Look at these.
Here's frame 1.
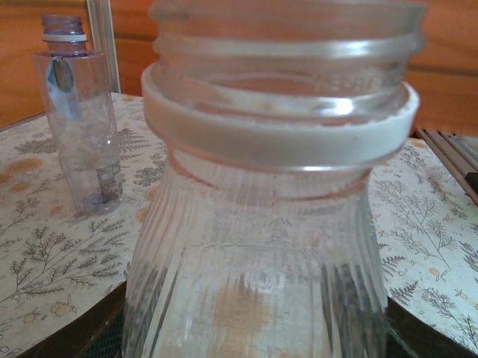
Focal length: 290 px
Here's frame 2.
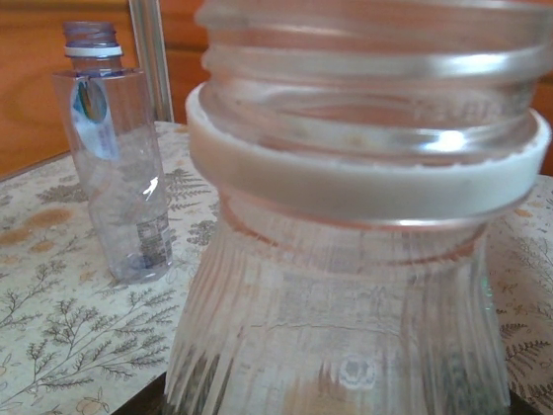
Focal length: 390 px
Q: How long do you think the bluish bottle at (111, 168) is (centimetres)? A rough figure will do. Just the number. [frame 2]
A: 18
